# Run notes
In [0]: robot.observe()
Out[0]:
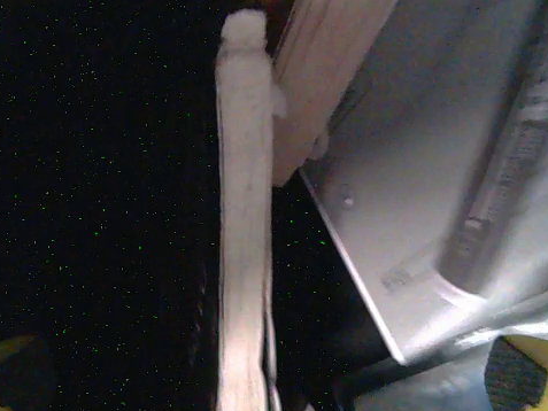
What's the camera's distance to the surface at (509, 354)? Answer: around 3.4in
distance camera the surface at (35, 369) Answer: around 3.5in
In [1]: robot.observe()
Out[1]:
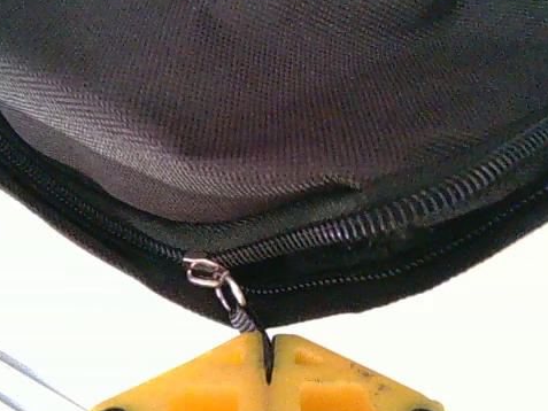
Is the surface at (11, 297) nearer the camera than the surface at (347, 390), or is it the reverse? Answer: the surface at (347, 390)
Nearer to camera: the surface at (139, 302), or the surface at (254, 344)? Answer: the surface at (254, 344)
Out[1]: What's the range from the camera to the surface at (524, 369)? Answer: around 8.1in
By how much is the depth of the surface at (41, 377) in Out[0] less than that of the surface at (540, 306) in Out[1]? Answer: 4.2in
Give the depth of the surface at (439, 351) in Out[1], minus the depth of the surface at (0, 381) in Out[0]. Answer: 5.4in
